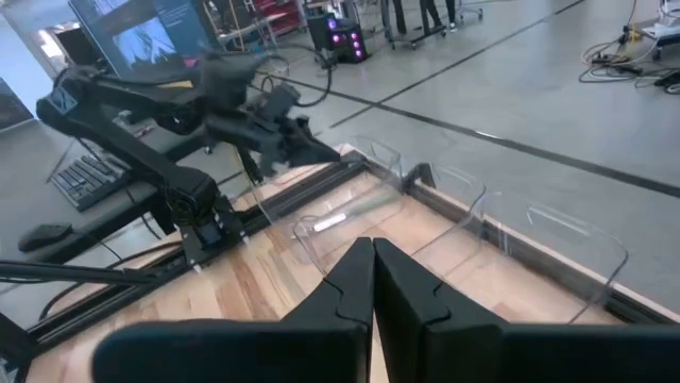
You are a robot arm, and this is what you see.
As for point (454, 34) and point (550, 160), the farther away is point (454, 34).
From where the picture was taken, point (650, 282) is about 1.30 m away.
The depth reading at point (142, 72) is 1.04 m.
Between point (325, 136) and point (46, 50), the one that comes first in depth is point (325, 136).
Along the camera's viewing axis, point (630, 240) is 1.46 m out.
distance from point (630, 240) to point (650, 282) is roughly 0.22 m
